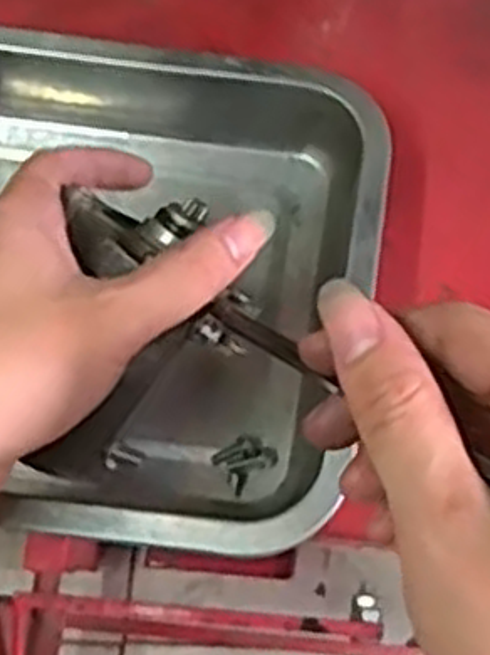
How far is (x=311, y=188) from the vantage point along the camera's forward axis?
1.666ft

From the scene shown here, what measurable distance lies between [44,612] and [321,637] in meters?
0.16

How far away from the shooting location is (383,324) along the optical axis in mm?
281

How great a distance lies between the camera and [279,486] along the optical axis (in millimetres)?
467

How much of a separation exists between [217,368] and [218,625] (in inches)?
8.58

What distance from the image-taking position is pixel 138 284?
1.162 feet

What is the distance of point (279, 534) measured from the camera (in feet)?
1.37

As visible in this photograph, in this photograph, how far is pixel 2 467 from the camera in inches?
13.72

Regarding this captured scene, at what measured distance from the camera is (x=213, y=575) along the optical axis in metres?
0.77

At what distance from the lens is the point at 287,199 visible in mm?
507

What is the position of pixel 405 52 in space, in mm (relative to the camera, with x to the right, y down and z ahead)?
(79, -136, 530)

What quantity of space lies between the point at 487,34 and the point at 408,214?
0.11m

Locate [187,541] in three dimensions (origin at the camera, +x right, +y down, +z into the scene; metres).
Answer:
(-0.020, 0.078, 0.421)

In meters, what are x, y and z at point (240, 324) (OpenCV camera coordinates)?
(-0.001, -0.001, 0.378)

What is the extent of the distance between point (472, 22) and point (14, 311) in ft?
0.99

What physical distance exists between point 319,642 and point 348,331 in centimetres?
39.3

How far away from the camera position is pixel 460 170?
20.06 inches

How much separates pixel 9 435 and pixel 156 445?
5.70 inches
